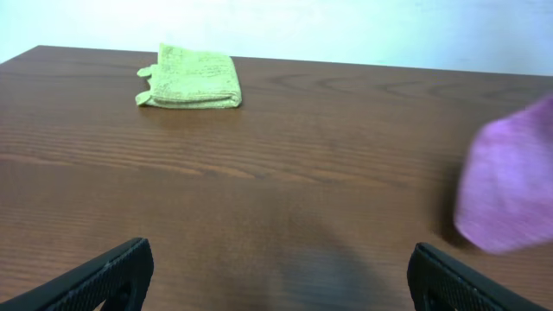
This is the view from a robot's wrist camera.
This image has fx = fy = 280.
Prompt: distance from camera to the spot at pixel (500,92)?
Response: 20.5 inches

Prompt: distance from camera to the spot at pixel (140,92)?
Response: 18.2 inches

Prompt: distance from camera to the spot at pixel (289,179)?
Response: 12.9 inches

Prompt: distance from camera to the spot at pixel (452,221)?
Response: 11.5 inches

